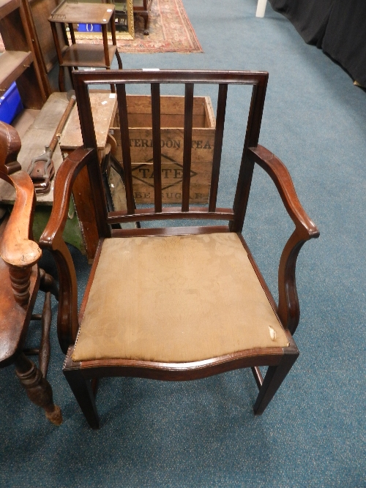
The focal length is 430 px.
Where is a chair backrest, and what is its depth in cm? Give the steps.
Position in the image: (187, 143)
Edge pixels: (82, 134), (255, 146)
Apparent size = sqrt((255 - 82)^2 + (146 - 134)^2) = 173 px
Real size: about 46.2 cm
Depth = focal length * real size / apparent size = 430 * 46.2 / 173 = 114.8 cm
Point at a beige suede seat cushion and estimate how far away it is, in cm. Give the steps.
Position in the image: (175, 301)
Edge pixels: (87, 304), (266, 298)
Apparent size = sqrt((266 - 87)^2 + (304 - 298)^2) = 179 px
Real size: about 45.2 cm
Depth = focal length * real size / apparent size = 430 * 45.2 / 179 = 108.6 cm
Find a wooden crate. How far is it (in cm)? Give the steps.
Position in the image: (169, 148)
Edge pixels: (161, 96), (178, 203)
Apparent size = sqrt((178 - 161)^2 + (203 - 96)^2) = 108 px
Real size: about 48.3 cm
Depth = focal length * real size / apparent size = 430 * 48.3 / 108 = 192.3 cm
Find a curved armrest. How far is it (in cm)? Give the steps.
Position in the image: (60, 246)
Edge pixels: (63, 350), (69, 155)
Apparent size = sqrt((69 - 63)^2 + (350 - 155)^2) = 195 px
Real size: about 45.0 cm
Depth = focal length * real size / apparent size = 430 * 45.0 / 195 = 99.2 cm
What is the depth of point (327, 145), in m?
2.588
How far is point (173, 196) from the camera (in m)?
2.032
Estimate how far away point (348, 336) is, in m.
1.573
